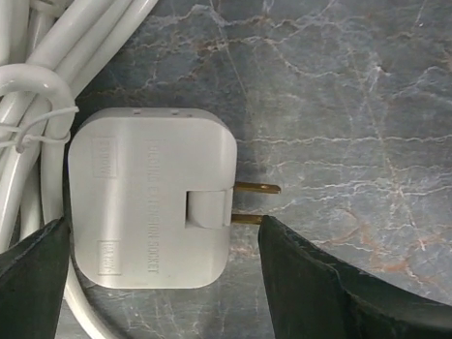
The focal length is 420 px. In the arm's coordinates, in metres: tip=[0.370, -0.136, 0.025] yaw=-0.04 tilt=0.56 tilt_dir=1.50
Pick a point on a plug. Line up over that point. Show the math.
Plug: at (153, 156)
Where the gripper would land: (164, 229)
Error right in the picture ≈ -0.004 m
Error up in the picture ≈ 0.027 m
Picture right, in the arm's axes = (cos(yaw), sin(yaw)) = (cos(-0.04), sin(-0.04)) = (0.999, -0.040)
Picture up, in the arm's axes = (-sin(yaw), cos(yaw)) = (0.040, 0.999)
Move = error right × picture right + error up × picture up = -0.004 × (0.999, -0.040) + 0.027 × (0.040, 0.999) = (-0.003, 0.027) m
Goal = tip + move = (0.370, -0.136) + (-0.003, 0.027) = (0.367, -0.109) m
Length of the move = √((-0.003)² + 0.027²) = 0.027 m
Already lined up (within 0.02 m)? 0.027 ≥ 0.02, so no
